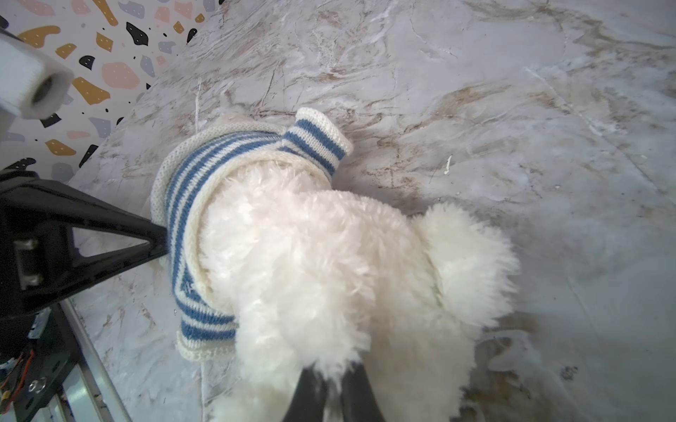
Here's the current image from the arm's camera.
Camera-to-point at x=326, y=172 range?
18.7 cm
Camera-to-point at x=265, y=212 range?
12.8 cm
Camera-to-point at x=72, y=327 range?
27.9 cm
Camera-to-point at x=427, y=269 range?
10.5 cm
Camera-to-point at x=465, y=392 range?
14.1 cm
Camera-to-point at x=256, y=358 range?
9.7 cm
